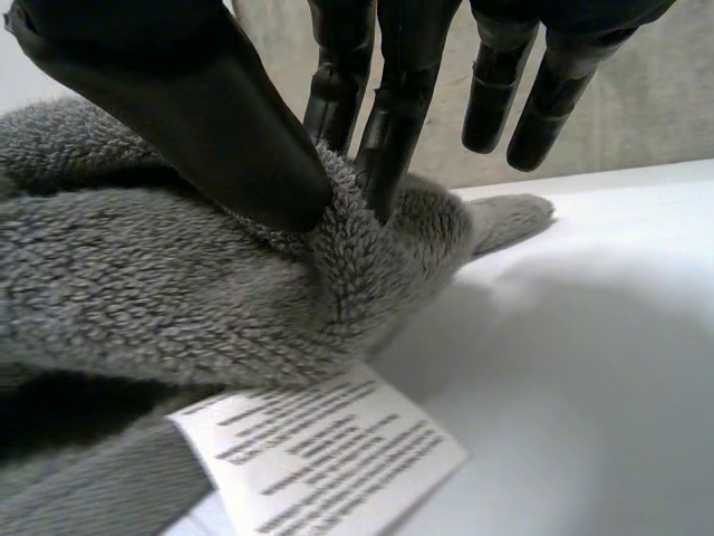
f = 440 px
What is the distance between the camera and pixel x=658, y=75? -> 17 inches
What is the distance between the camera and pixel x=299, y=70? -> 30 inches
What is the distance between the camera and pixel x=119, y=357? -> 4 inches
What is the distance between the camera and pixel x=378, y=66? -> 26 inches
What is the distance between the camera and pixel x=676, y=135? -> 18 inches
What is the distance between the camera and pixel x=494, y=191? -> 22 inches
